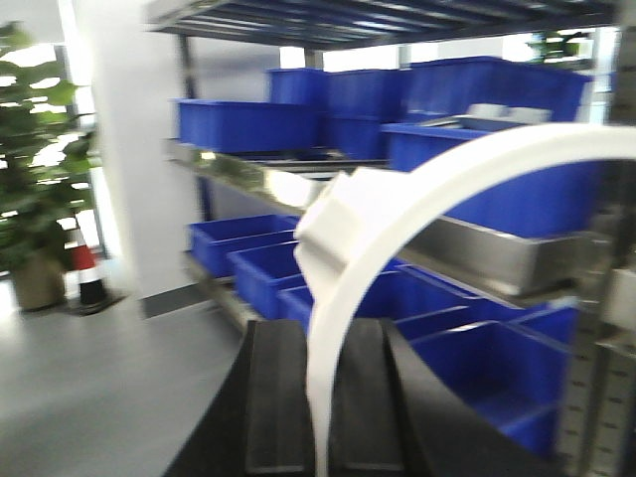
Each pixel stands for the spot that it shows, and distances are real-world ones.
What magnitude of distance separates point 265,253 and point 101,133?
100.4 centimetres

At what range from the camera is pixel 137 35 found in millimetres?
2121

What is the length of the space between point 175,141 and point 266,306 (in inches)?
34.27

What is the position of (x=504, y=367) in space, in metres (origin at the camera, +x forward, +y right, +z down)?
(1.396, 0.526, 0.409)

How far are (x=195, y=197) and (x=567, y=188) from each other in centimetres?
192.6

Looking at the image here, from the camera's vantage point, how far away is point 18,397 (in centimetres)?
200.5

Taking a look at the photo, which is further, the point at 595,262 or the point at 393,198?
the point at 595,262

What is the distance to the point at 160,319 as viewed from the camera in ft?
8.31

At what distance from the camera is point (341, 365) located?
9.6 cm

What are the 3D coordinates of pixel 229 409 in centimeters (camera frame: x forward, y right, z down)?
(8.1, -1.5, 3.1)

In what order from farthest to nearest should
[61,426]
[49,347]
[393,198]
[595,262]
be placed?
[49,347]
[61,426]
[595,262]
[393,198]

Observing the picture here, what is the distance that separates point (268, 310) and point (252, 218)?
770 millimetres

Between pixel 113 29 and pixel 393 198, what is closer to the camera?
pixel 393 198

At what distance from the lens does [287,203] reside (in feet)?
4.19

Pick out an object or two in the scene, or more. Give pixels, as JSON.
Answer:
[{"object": "potted plant", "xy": [35, 200]}]

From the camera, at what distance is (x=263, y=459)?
2.82 inches

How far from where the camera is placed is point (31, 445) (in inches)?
68.83

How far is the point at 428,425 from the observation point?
74 millimetres
